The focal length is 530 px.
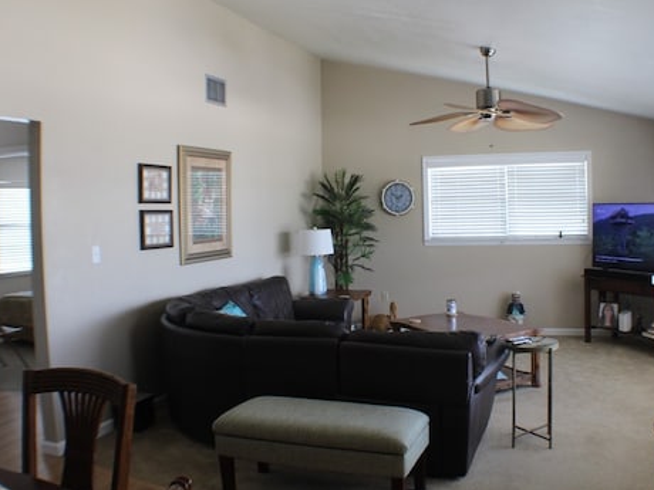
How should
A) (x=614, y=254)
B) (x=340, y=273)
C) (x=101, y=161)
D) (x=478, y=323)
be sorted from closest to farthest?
1. (x=101, y=161)
2. (x=478, y=323)
3. (x=614, y=254)
4. (x=340, y=273)

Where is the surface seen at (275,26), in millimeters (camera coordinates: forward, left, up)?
(5388, 518, 2227)

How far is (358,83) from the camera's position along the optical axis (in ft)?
22.0

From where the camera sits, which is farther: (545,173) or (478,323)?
(545,173)

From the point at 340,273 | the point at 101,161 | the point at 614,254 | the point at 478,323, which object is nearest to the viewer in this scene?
the point at 101,161

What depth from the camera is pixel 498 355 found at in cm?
347

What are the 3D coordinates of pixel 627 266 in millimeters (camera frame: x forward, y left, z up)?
(5341, -3183, -227)

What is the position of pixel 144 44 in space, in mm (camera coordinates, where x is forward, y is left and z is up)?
(4105, 1370, 1519)

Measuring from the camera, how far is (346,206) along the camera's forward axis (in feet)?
21.6

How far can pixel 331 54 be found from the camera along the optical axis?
20.8ft

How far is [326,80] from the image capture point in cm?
686

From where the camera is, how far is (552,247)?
20.0ft

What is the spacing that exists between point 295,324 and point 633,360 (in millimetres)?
3721

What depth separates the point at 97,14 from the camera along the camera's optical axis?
3696mm

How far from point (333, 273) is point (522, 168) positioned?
2754 mm

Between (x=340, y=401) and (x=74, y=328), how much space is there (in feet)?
6.01

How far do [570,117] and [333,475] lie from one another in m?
4.85

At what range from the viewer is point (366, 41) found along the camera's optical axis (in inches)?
204

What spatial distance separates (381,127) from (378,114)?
0.17 meters

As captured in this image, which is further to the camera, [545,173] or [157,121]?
[545,173]

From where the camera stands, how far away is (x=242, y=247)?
5.35 m

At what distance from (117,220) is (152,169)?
1.74 feet

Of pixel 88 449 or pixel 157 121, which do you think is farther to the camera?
pixel 157 121
